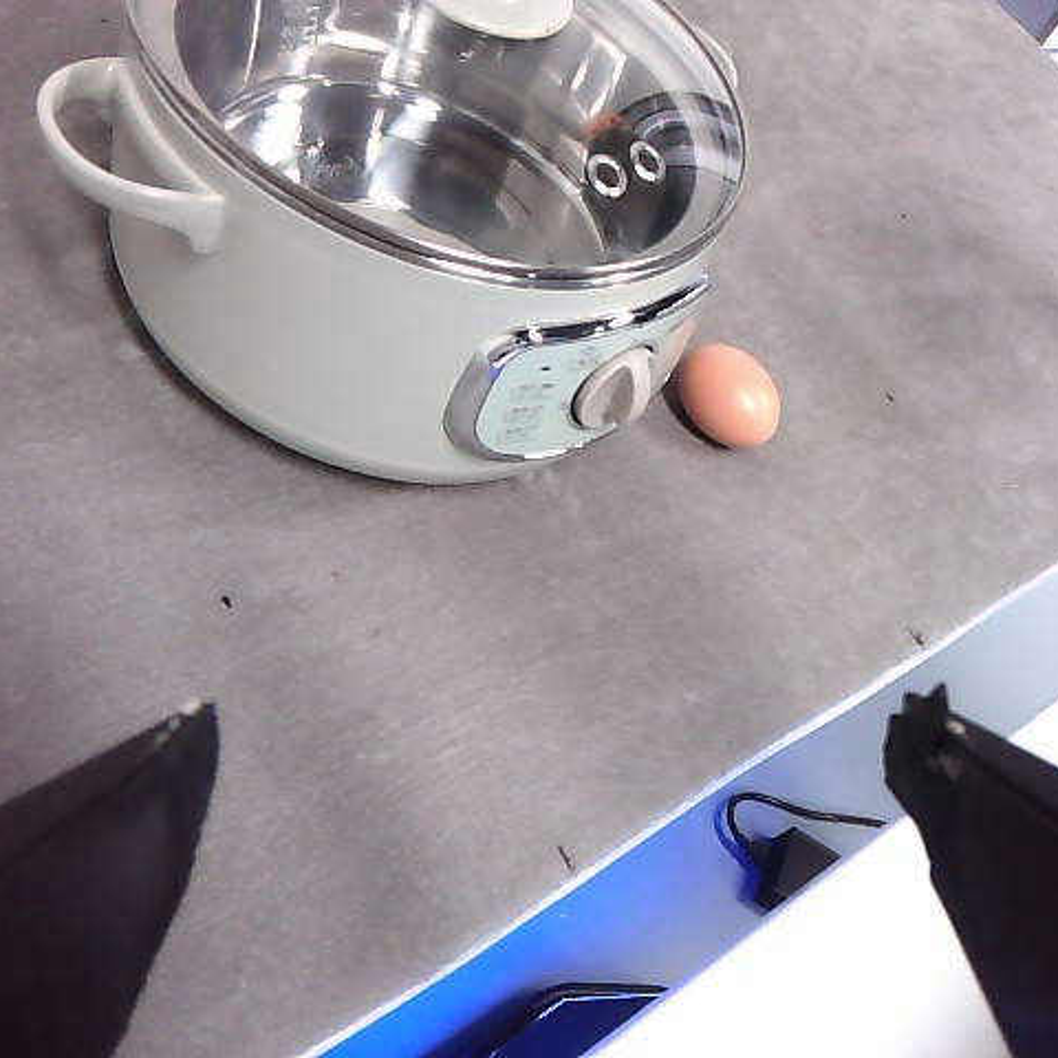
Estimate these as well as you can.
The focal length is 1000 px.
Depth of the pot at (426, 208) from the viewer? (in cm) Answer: 48.3
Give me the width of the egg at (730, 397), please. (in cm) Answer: 5.1
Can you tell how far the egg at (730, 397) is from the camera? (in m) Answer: 0.500
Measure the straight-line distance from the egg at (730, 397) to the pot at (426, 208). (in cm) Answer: 17.5
